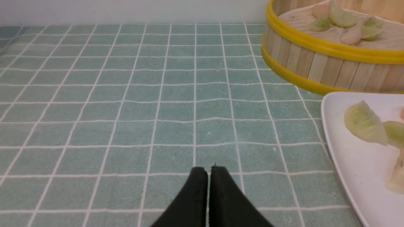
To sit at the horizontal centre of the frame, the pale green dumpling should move left.
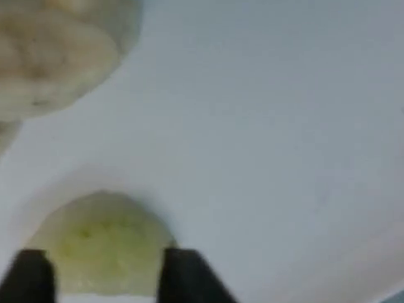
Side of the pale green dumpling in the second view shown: left.
